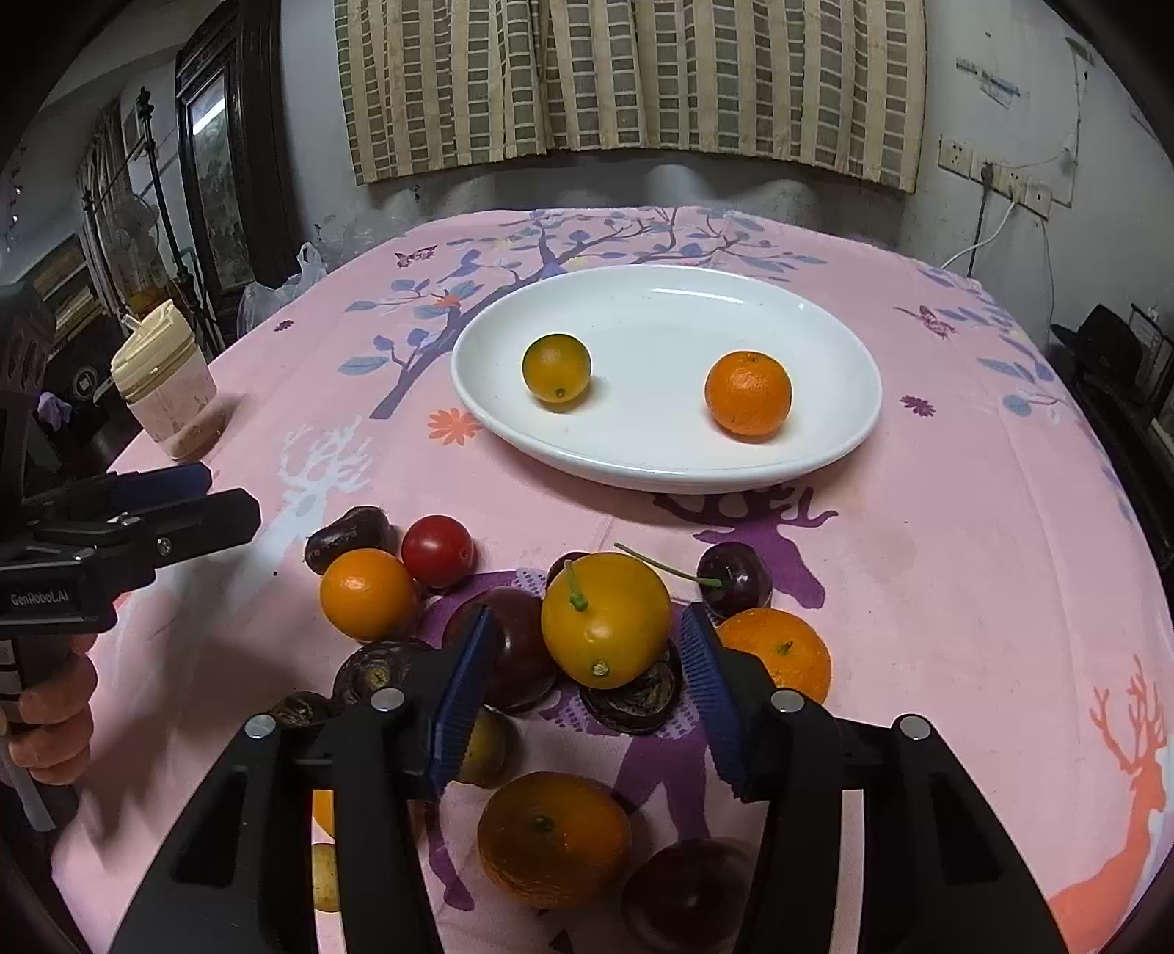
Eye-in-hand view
<question>the yellow-green citrus near (x=556, y=368), width
(Unit: inches)</question>
<answer>1.4 in</answer>
<question>In three-dimensional space, how far apart are the yellow-green citrus near (x=556, y=368) and the yellow-orange fruit near (x=604, y=621)? (Unit: inches)</question>
<answer>6.1 in</answer>
<question>which is deeper the red tomato near (x=437, y=551) or the yellow-green citrus near (x=556, y=368)</question>
<answer>the yellow-green citrus</answer>
<question>Seen from the camera, which is farther off, the yellow-orange fruit near (x=604, y=621) or the orange near (x=747, y=393)?</question>
<answer>the orange</answer>
